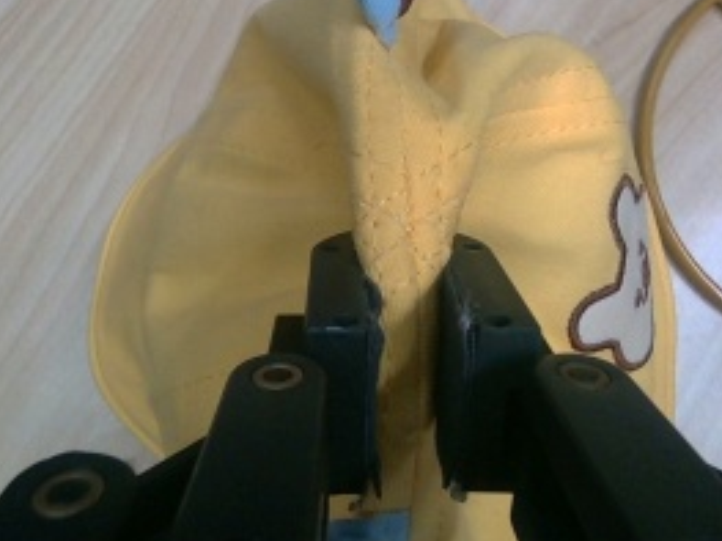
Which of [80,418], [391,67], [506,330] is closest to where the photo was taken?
[506,330]

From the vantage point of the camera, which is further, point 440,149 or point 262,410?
point 440,149

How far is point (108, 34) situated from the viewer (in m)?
0.254

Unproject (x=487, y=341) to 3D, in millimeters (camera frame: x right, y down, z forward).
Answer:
(17, 9, 79)

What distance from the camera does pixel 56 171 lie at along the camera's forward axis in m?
0.250

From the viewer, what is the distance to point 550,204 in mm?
133

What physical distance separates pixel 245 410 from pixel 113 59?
234mm

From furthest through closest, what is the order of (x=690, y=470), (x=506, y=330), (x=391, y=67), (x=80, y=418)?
(x=80, y=418)
(x=391, y=67)
(x=506, y=330)
(x=690, y=470)

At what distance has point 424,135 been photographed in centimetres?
9.9

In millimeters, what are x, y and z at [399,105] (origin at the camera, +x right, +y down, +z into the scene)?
(6, -27, 98)

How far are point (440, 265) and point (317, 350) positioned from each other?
0.029 meters

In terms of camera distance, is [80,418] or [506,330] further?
[80,418]

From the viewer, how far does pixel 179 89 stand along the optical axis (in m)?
0.249

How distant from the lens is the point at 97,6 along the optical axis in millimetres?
255

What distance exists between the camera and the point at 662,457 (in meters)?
0.061

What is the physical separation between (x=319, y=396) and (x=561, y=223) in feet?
0.275

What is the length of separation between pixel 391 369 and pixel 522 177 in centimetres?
6.1

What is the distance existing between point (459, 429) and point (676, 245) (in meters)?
0.183

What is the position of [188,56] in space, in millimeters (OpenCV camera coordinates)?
(-74, -91, 250)

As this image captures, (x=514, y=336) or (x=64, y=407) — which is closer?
(x=514, y=336)

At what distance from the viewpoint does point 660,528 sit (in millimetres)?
52

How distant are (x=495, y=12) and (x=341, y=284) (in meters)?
0.195

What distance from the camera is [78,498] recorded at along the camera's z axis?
0.058 meters
